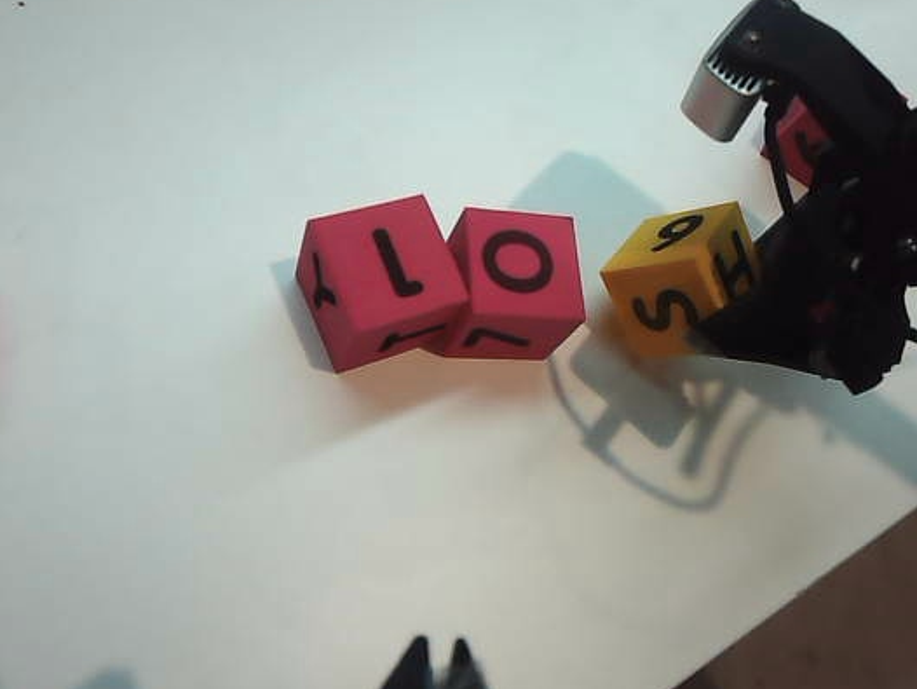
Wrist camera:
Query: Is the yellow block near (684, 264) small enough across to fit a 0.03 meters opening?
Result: no
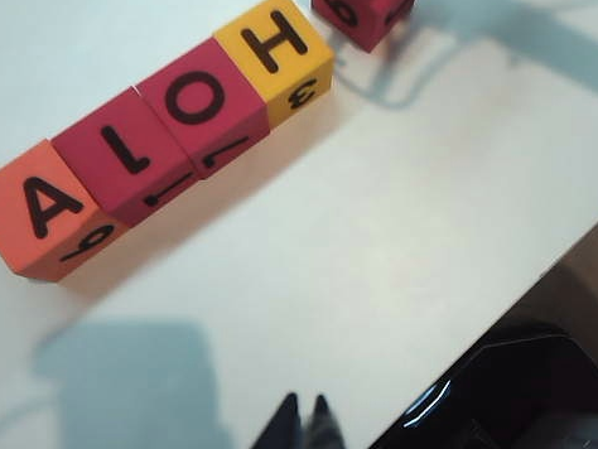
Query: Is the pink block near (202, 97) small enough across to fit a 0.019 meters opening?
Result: no
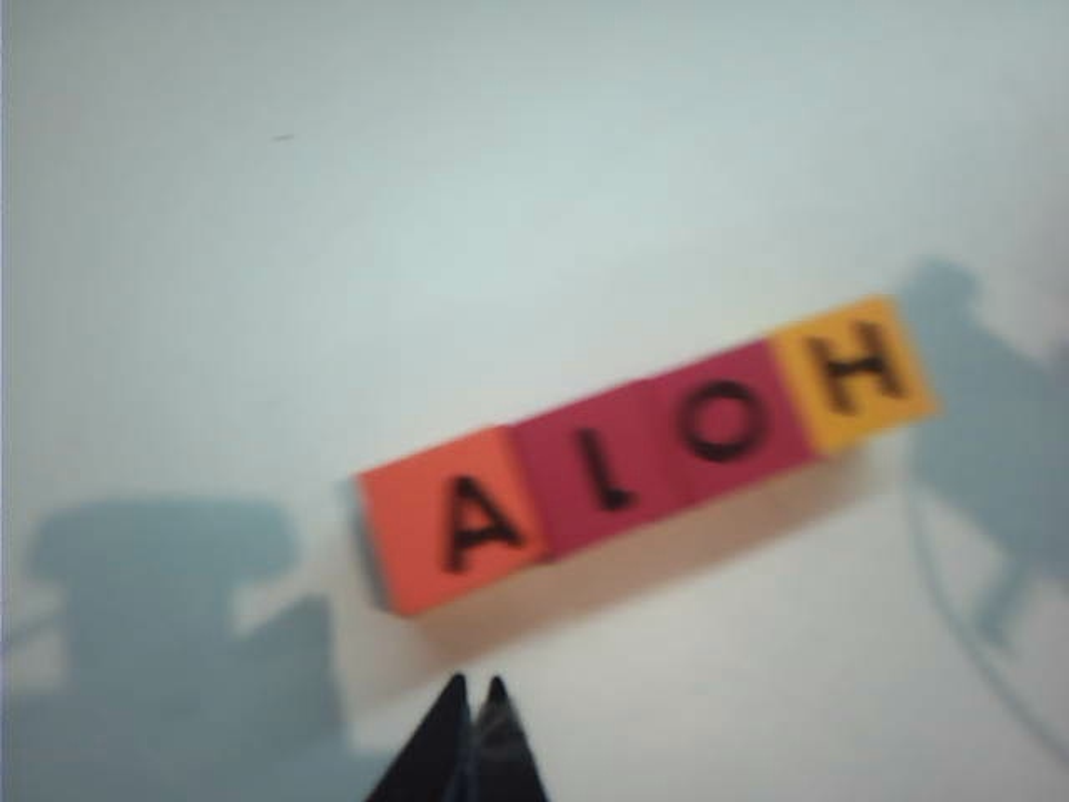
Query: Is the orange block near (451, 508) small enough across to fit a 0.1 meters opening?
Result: yes
